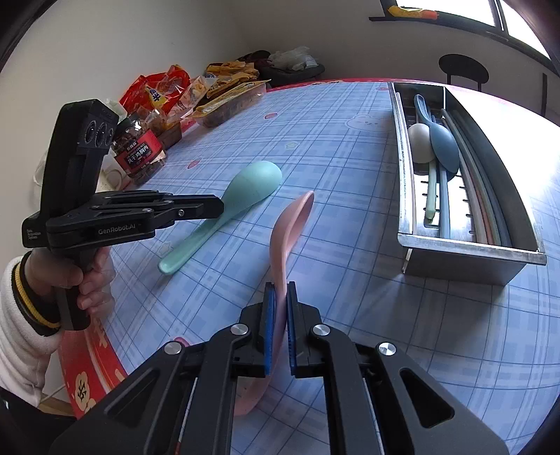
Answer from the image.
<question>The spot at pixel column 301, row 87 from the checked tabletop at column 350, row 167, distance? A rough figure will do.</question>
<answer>They're about 0.38 metres apart.</answer>
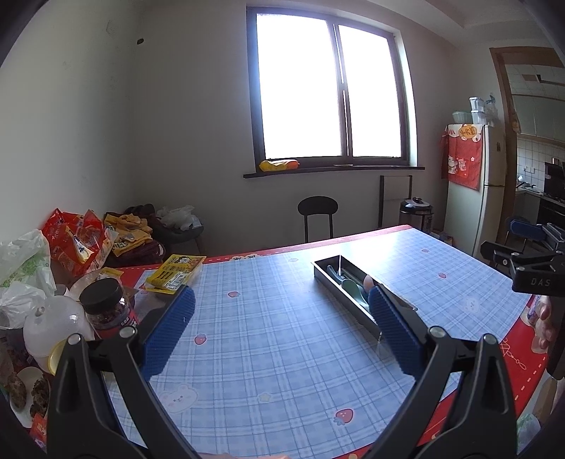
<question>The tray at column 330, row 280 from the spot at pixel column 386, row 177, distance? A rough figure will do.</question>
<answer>They're about 1.43 metres apart.</answer>
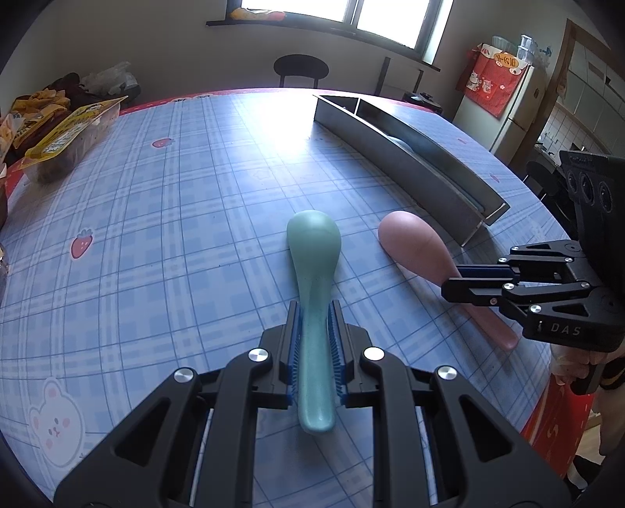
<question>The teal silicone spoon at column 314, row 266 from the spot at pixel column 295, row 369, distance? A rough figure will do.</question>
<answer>They're about 0.07 metres apart.</answer>
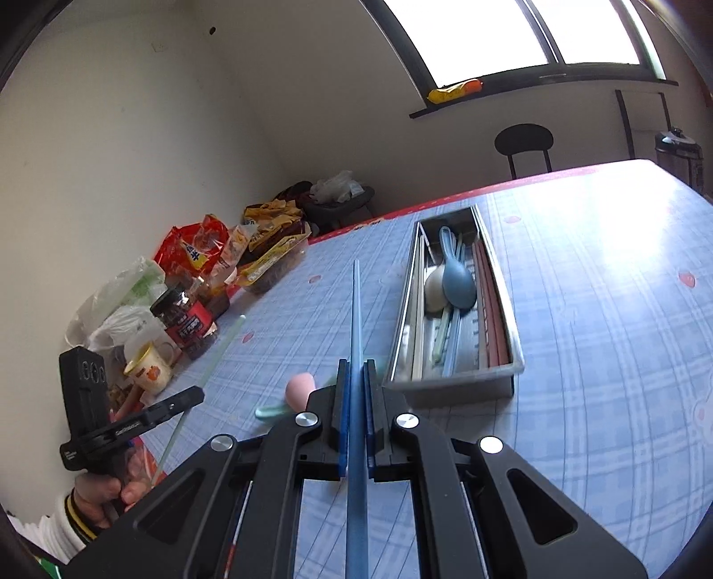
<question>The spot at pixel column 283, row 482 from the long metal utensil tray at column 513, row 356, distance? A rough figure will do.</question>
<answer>They're about 0.15 metres apart.</answer>
